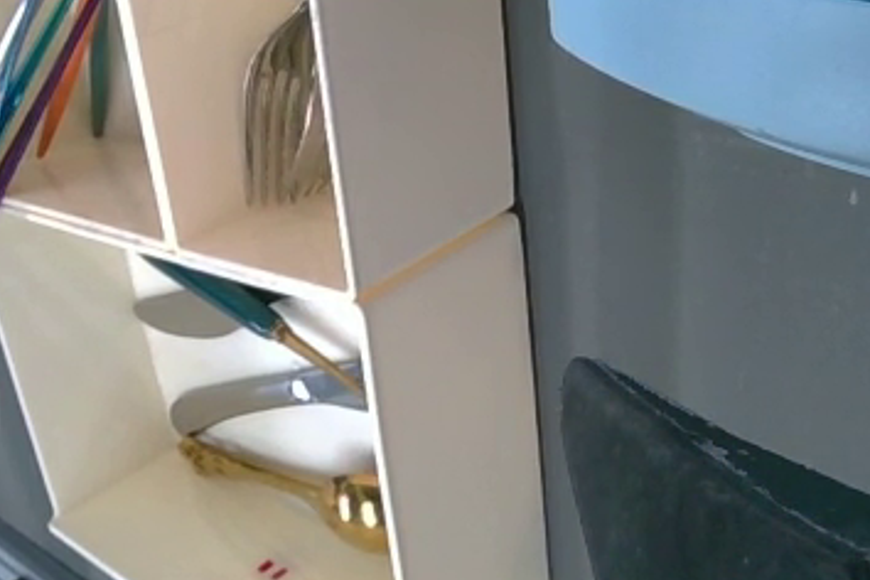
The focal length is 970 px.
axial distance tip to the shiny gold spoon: 7.9 cm.
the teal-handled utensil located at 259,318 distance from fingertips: 21.6 cm.
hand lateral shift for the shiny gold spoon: Right 2.4 cm.
